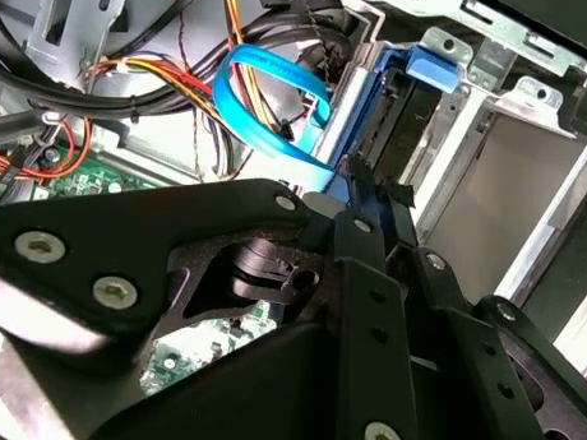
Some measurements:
Q: What's the camera depth reading for the point at (162, 240)? Roughly is fine.
A: 85mm
Q: Which is nearest the camera out of the point at (144, 152) and the point at (479, 263)?
A: the point at (479, 263)
Q: closest to cam between the point at (189, 86) and the point at (100, 330)?
A: the point at (100, 330)
Q: Estimate the distance between the camera and the point at (553, 17). Roughly is fine.
A: 143mm
Q: Under 100mm from the camera, the point at (9, 80)? (yes/no)
A: no
Q: Taking depth into account, what's the distance between the point at (144, 152) and the point at (162, 240)? Roughly is fine.
A: 264mm
